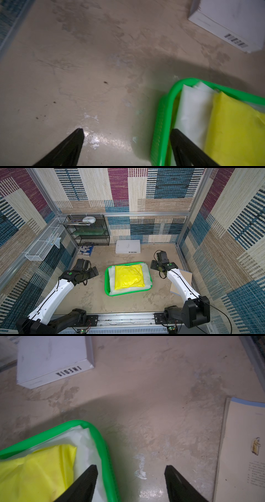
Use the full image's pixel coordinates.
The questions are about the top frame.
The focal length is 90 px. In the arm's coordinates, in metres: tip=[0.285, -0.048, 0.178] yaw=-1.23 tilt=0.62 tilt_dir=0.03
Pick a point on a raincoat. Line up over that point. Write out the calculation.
Raincoat: at (236, 129)
Spot straight below the gripper: (117, 108)
Gap right in the picture ≈ 0.213 m
Gap up in the picture ≈ -0.026 m
Picture right, in the arm's axes = (cos(yaw), sin(yaw)) = (cos(-1.23), sin(-1.23)) = (0.334, -0.942)
Picture up, in the arm's axes = (-sin(yaw), cos(yaw)) = (0.942, 0.334)
Move = gap right × picture right + gap up × picture up = 0.213 × (0.334, -0.942) + (-0.026) × (0.942, 0.334) = (0.047, -0.209) m
Target = tip + move = (0.285, -0.048) + (0.047, -0.209) = (0.332, -0.257) m
Distance to move = √(0.047² + (-0.209)²) = 0.214 m
Lined up already (within 0.02 m)? 0.214 ≥ 0.02, so no
